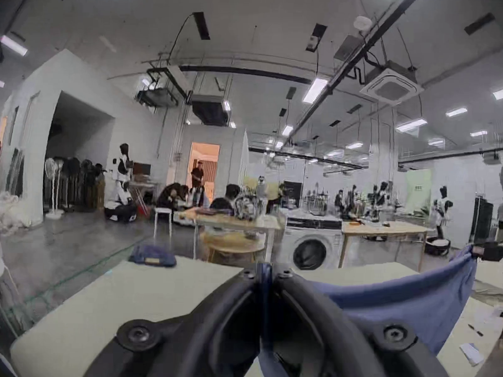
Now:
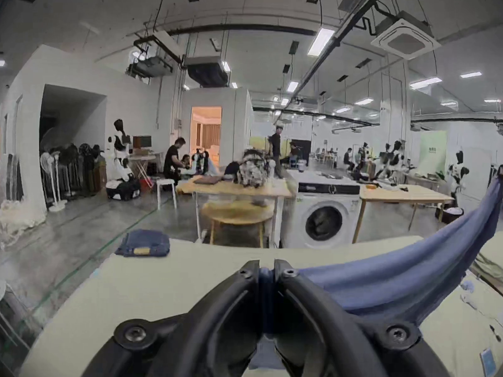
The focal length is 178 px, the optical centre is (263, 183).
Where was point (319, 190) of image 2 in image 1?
[305, 225]
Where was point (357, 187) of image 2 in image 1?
[340, 222]
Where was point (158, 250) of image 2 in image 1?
[166, 261]
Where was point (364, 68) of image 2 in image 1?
[355, 113]
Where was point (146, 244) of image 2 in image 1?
[156, 255]
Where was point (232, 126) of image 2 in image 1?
[228, 163]
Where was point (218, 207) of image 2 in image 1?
[214, 237]
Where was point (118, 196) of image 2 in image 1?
[115, 217]
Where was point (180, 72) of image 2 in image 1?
[185, 107]
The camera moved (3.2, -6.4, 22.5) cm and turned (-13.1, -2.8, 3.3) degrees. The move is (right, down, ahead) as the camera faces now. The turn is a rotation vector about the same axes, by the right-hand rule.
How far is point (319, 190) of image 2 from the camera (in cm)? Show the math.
Same point in image 1: (305, 225)
Lens distortion: small
Corrected for the turn = (305, 225) rotated by (13.1, 2.8, -3.3) degrees = (314, 181)
Shift in y = 181 − 190 = -9 px, too small to triangulate
Depth by eye ≈ 139.1 cm
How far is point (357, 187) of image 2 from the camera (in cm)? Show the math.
Same point in image 1: (340, 222)
Lens distortion: too large to triangulate
Depth by eye ≈ 141.3 cm
